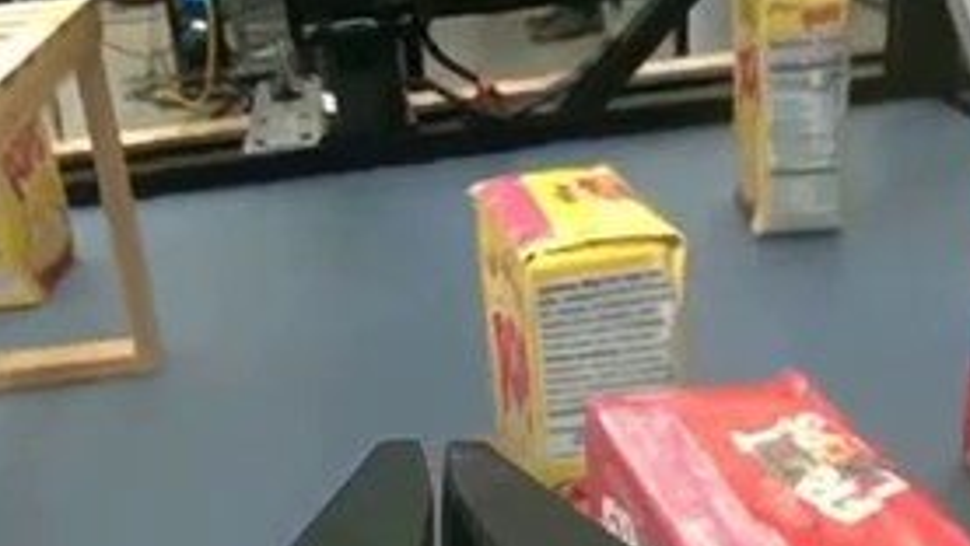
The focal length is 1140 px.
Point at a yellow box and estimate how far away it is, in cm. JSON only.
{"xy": [793, 1], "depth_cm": 51.8}
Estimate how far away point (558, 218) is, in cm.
29.0
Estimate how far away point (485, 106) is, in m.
0.765
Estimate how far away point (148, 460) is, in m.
0.453
